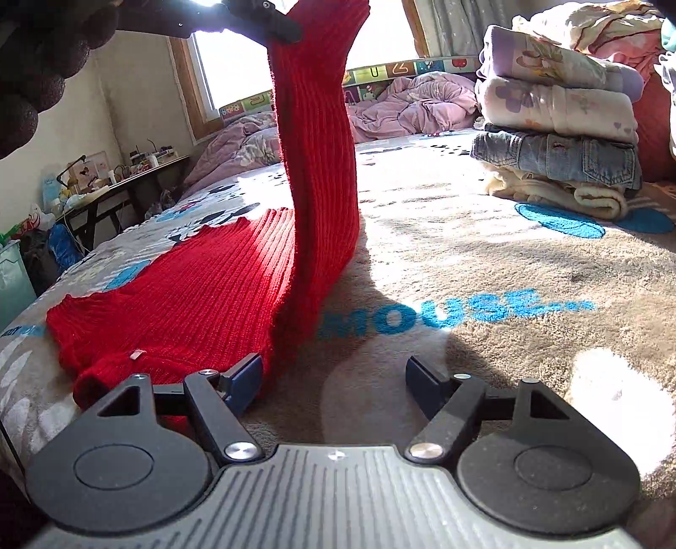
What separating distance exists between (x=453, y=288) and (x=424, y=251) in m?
0.07

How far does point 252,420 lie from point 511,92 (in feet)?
1.41

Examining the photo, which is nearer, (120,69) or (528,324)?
(528,324)

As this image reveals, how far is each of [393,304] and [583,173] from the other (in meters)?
0.27

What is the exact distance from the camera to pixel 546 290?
17.9 centimetres

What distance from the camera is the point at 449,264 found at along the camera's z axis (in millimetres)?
242

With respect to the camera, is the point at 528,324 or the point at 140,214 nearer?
the point at 528,324

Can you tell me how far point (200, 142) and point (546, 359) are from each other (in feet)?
7.24

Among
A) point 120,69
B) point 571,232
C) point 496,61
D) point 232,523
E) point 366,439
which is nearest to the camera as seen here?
point 232,523

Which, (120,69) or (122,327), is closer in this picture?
(122,327)

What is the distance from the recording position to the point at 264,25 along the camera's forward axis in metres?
0.13

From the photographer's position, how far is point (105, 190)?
1177 millimetres

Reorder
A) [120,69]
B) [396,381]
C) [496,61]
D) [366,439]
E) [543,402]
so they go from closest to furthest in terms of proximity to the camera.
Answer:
[543,402] < [366,439] < [396,381] < [496,61] < [120,69]

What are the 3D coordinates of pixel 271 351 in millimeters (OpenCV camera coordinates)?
(-37, 39, 182)

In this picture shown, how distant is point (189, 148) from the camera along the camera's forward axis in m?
1.86

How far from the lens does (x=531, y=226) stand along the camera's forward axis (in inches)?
10.43

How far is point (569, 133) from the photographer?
0.26 m

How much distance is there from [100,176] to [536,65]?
2.38m

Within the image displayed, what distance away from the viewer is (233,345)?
0.669ft

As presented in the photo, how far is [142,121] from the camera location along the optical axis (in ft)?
5.84

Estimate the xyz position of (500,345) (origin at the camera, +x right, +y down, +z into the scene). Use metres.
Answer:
(0.093, 0.034, 0.156)

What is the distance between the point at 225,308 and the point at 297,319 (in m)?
0.09

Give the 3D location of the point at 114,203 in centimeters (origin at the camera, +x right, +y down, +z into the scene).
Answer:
(-158.4, -58.6, 181.5)
